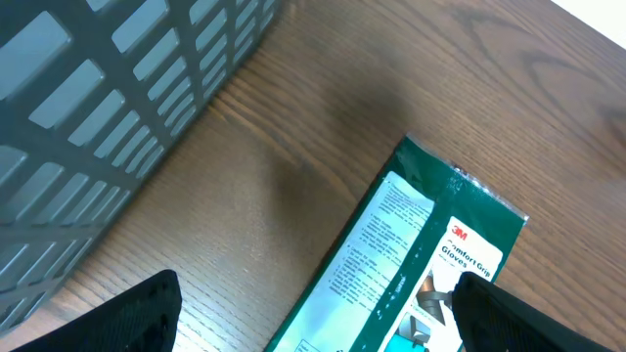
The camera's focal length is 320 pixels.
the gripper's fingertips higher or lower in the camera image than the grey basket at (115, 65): lower
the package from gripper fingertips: 21 cm
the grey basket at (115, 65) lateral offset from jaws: left 7 cm
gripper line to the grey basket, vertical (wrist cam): up 6 cm
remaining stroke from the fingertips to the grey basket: 5 cm
